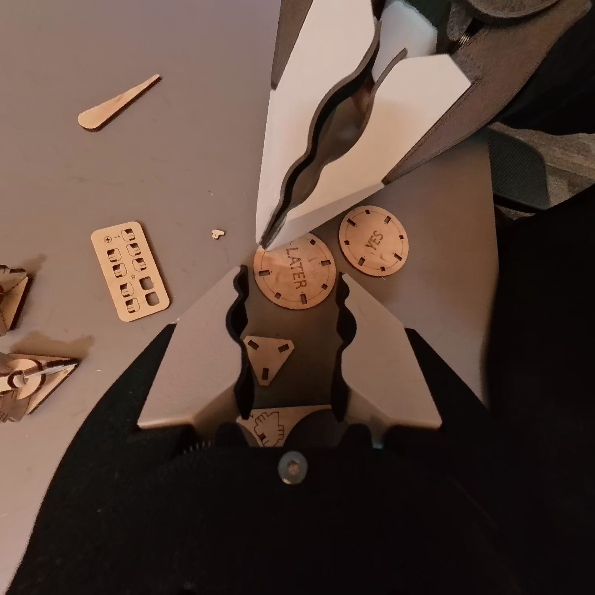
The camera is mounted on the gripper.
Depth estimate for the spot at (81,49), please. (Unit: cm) Around 15.7 centimeters.
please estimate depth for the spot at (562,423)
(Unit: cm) About 13.3 centimeters.
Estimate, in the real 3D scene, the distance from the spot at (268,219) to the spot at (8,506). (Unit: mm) Roughly 169 millimeters in a straight line.
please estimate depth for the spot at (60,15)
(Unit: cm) The spot at (60,15) sits about 15.9 centimeters away.
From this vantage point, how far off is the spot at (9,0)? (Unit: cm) Looks like 15.3 centimeters.
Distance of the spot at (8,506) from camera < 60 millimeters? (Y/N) N.
